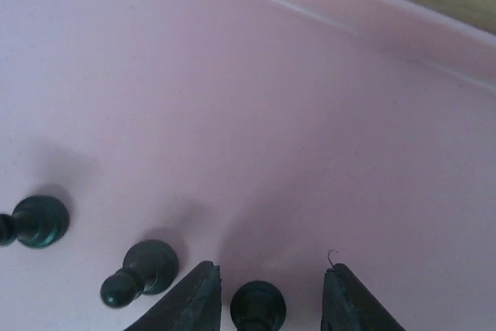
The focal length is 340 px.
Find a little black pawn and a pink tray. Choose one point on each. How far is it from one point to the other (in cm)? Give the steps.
Little black pawn: at (258, 311), depth ~ 8.6 cm
Pink tray: at (357, 119), depth ~ 9.7 cm
Offset in the image plane ~ 5.8 cm
Depth offset = 9.7 - 8.6 = 1.1 cm
Straight-line distance = sqrt(offset in the image plane**2 + depth offset**2) = sqrt(5.8**2 + 1.1**2) = 5.9 cm
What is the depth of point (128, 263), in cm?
9.2
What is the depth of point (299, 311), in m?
0.097
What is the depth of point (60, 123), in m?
0.102
